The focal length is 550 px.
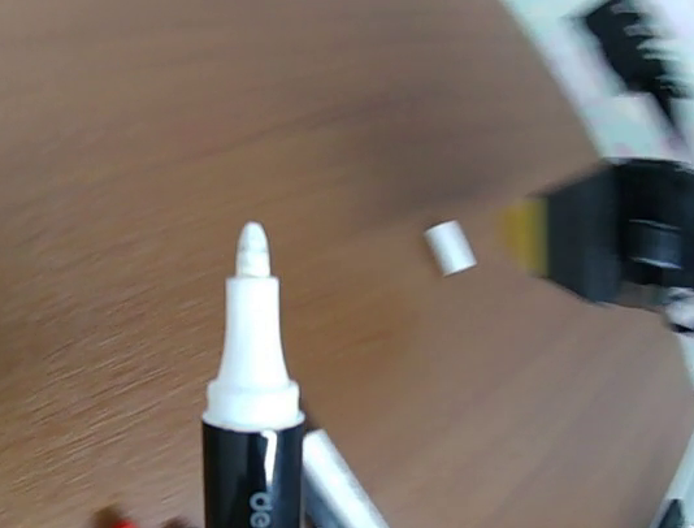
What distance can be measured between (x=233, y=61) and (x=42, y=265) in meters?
0.18

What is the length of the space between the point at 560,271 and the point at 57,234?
230 millimetres

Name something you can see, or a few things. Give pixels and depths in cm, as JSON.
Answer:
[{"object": "pen", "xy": [254, 503], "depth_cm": 6.4}]

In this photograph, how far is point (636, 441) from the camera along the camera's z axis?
43.1 cm

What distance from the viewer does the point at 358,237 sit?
1.048 ft

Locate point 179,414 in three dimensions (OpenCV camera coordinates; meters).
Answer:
(-0.073, 0.066, 0.228)

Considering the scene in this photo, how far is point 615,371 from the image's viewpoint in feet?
1.44

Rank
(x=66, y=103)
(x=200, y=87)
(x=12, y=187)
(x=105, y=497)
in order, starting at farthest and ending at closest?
(x=200, y=87)
(x=66, y=103)
(x=12, y=187)
(x=105, y=497)

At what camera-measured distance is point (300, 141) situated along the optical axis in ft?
1.06

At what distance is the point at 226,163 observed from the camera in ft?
0.95

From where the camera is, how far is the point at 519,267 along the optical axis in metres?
0.40

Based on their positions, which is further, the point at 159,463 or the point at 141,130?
the point at 141,130

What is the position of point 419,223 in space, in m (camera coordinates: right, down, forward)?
(0.047, -0.027, 0.353)

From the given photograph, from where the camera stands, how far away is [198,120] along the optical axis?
289 mm

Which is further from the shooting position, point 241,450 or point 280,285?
point 280,285

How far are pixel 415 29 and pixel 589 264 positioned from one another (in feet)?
0.99

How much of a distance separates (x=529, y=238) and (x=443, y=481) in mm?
146

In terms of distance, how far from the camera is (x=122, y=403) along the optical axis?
0.708 ft
